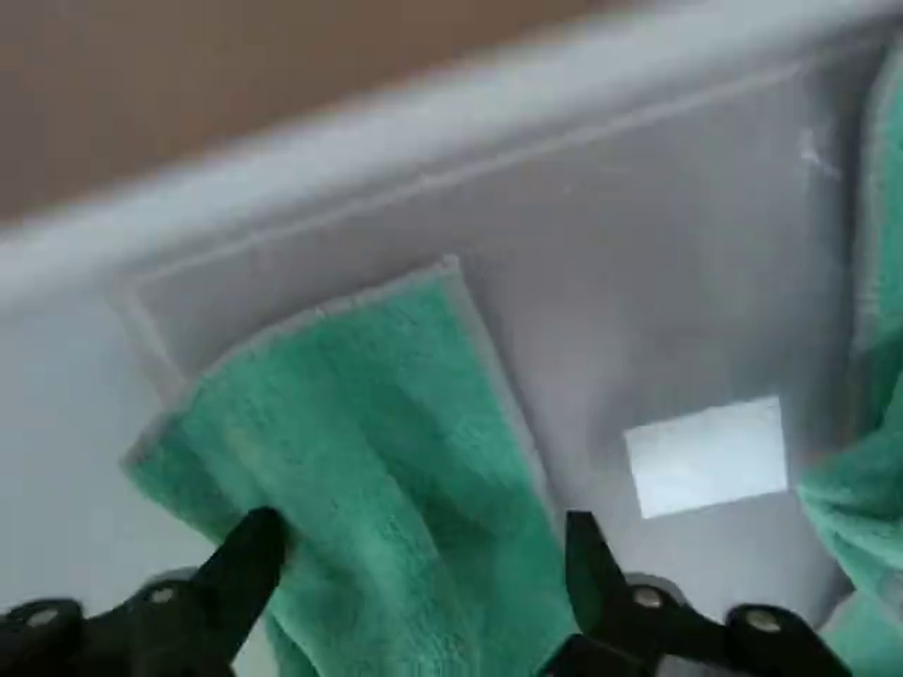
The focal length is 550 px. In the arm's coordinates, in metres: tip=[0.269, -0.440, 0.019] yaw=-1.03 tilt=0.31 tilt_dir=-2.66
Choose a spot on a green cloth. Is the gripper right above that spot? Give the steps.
Green cloth: at (364, 419)
Where the gripper would land: (424, 523)
Offset right in the image ≈ -0.014 m
Offset up in the image ≈ 0.034 m
Image right, in the arm's axes = (cos(yaw), sin(yaw)) = (cos(-1.03), sin(-1.03)) = (0.515, -0.857)
Image up, in the arm's axes = (-sin(yaw), cos(yaw)) = (0.857, 0.515)
Move = offset right × image right + offset up × image up = -0.014 × (0.515, -0.857) + 0.034 × (0.857, 0.515) = (0.022, 0.030) m
New position = tip + move = (0.269, -0.440) + (0.022, 0.030) = (0.291, -0.410) m
Distance to move = √(0.022² + 0.030²) = 0.037 m
Lined up (within 0.02 m)? 0.037 ≥ 0.02, so no
